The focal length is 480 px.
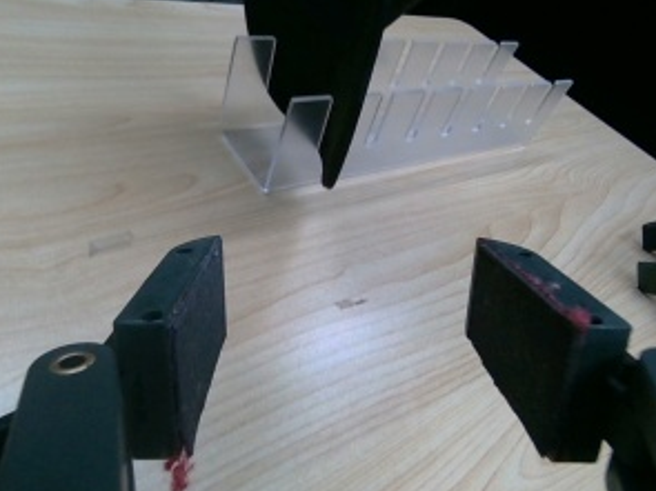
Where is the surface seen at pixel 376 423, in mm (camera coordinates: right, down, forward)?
(22, 80, 218)

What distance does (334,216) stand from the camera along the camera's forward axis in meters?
0.305

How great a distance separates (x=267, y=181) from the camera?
0.292 meters

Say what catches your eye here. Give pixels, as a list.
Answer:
- clear slotted rack (410, 118)

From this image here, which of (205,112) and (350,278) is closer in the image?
(350,278)

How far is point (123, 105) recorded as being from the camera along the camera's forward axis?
0.313 meters

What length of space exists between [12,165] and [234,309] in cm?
14.4

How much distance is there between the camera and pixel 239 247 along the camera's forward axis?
26.1 cm

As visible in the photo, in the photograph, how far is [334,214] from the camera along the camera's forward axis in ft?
1.007

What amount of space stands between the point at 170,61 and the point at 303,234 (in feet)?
0.638

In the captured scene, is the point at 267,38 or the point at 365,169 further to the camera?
the point at 365,169

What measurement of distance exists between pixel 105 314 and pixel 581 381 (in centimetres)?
19.3

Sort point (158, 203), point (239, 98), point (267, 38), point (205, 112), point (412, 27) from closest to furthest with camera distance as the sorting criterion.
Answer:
point (158, 203), point (267, 38), point (239, 98), point (205, 112), point (412, 27)

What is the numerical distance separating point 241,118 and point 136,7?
0.184 meters

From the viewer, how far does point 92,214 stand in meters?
0.243

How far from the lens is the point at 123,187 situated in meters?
0.263

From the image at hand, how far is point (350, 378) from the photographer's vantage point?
0.752ft

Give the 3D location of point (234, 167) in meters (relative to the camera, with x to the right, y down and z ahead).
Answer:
(-0.060, -0.050, 0.306)
